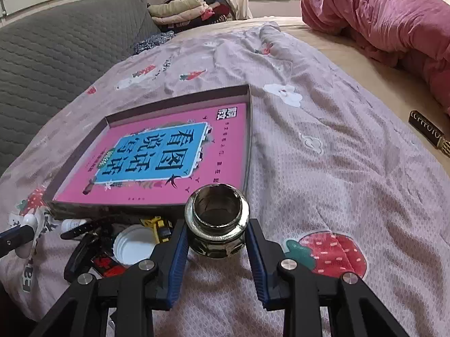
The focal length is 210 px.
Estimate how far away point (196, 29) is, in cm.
134.6
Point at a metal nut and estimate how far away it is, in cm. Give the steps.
Location: (215, 210)
Endpoints: (217, 184), (217, 258)
Apparent size = 258 - 184 = 74 px
True size ≈ 4.3 cm
Depth = focal length · true size / apparent size = 210 · 4.3 / 74 = 12.2 cm
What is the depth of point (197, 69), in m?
0.52
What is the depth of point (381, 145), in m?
0.20
